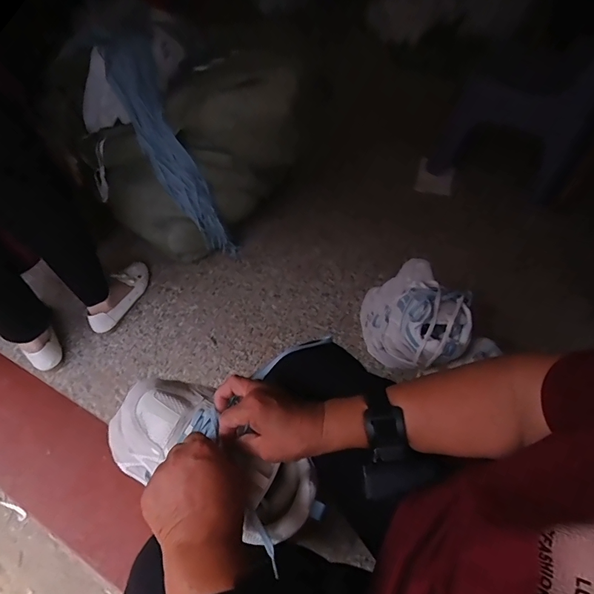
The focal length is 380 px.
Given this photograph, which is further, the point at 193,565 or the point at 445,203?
the point at 445,203

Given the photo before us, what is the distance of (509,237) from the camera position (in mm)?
1194

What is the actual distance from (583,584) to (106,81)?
1177 mm

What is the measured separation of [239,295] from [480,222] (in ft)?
2.665

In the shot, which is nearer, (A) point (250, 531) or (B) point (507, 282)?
(A) point (250, 531)

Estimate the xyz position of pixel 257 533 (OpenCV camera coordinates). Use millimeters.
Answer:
(-40, 240, 391)

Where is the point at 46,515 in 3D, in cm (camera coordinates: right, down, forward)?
(-51.5, 44.9, 79.1)

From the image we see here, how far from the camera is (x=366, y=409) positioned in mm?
371

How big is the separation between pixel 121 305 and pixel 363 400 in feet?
2.763

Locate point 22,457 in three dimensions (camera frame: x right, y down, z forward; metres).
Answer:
(-0.612, 0.358, 0.857)

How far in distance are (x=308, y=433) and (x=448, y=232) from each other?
1.148 m

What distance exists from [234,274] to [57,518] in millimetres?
690

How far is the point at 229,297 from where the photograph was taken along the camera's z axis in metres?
1.080

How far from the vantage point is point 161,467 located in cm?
35.0

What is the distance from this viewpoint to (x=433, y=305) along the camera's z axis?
70.2 centimetres

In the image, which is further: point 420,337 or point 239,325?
point 239,325

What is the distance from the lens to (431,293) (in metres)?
0.722

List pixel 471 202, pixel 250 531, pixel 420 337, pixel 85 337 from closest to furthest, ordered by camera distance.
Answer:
pixel 250 531
pixel 420 337
pixel 85 337
pixel 471 202

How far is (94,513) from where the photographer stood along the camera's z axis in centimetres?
79.2

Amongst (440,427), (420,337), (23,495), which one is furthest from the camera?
(23,495)

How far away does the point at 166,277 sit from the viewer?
113.5 centimetres

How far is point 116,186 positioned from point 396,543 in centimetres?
105.2

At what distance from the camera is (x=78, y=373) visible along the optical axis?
3.151 feet
